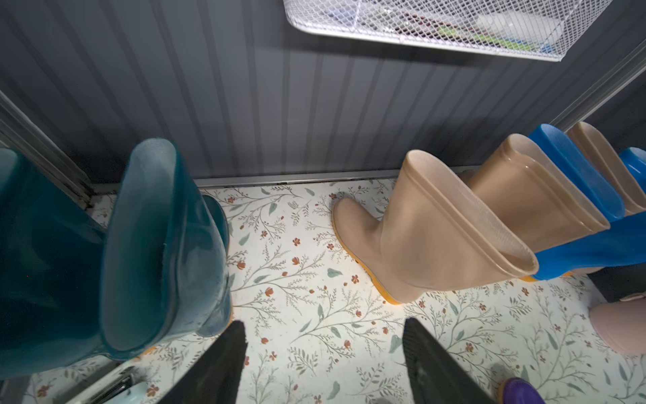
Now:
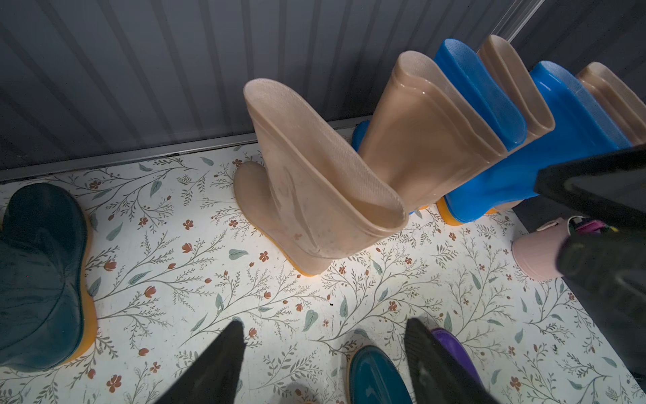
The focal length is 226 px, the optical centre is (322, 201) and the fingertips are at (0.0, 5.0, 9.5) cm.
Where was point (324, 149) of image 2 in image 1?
[460, 204]
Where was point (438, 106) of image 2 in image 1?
[540, 178]
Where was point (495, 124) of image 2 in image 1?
[595, 199]
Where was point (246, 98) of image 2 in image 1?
[407, 162]
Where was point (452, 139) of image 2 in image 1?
[554, 208]
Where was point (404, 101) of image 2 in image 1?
[508, 171]
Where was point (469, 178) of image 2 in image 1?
[567, 241]
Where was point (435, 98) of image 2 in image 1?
[537, 172]
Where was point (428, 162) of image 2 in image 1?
[526, 223]
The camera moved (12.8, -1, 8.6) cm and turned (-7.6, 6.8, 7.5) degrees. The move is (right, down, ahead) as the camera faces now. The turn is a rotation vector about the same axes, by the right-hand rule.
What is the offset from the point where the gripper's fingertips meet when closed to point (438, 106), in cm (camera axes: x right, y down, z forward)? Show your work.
Match in image 1: (540, 178)
Lens distortion: small
With the camera's turn undone = (540, 178) rotated by (7.6, -6.8, -7.5) degrees = (492, 126)
Parallax in x = 492 - 438 = 54 px
Pixels from centre = 492 - 322 = 170 px
Depth = (focal length * move right - pixels from centre * move ahead) / parallax = (226 * 12.8 - 170 * 8.6) / 54 = (2892.8 - 1462) / 54 = 1430.8 / 54 = 26.5 cm
Right of the camera ~ 13.6 cm
Down from the camera ~ -10.4 cm
From the fingertips = (right, down, depth) - fingertips = (13.6, -10.4, 26.5) - (0.0, 5.0, 9.5) = (13.6, -15.4, 17.0) cm
Would the fingertips close on that exact spot? no
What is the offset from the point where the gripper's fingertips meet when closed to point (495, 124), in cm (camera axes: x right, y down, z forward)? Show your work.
Match in image 1: (595, 199)
Lens distortion: small
With the camera's turn undone = (595, 199) rotated by (7.6, -6.8, -7.5) degrees = (537, 140)
Parallax in x = 537 - 495 = 42 px
Pixels from centre = 537 - 322 = 215 px
Depth = (focal length * move right - pixels from centre * move ahead) / parallax = (226 * 12.8 - 215 * 8.6) / 42 = (2892.8 - 1849) / 42 = 1043.8 / 42 = 24.9 cm
Right of the camera ~ 19.1 cm
Down from the camera ~ -8.0 cm
From the fingertips = (right, down, depth) - fingertips = (19.1, -8.0, 24.9) - (0.0, 5.0, 9.5) = (19.1, -13.0, 15.4) cm
Would the fingertips close on that exact spot? no
